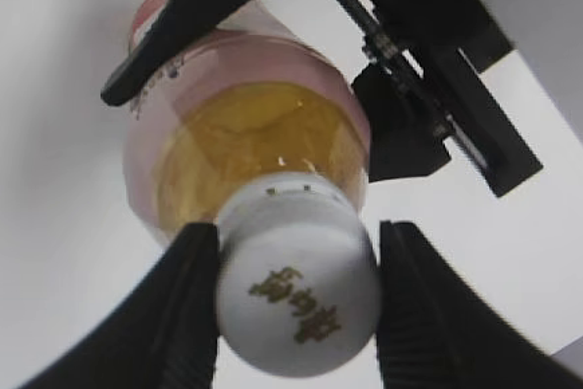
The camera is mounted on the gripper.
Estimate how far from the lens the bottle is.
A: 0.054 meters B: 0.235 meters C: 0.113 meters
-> C: 0.113 meters
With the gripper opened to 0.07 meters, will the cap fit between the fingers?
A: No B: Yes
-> B: Yes
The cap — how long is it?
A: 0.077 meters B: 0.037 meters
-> B: 0.037 meters
